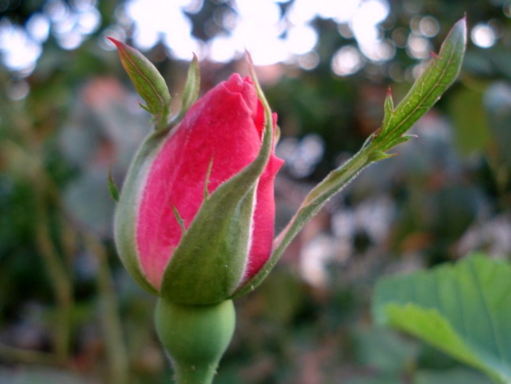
gripper aperture needed for the rose bud? Answer: 17 millimeters
Whats the length of the rose bud Answer: 26 millimeters
Before I go further, how long is the green leaflet located at 377,141? Answer: 40 millimeters
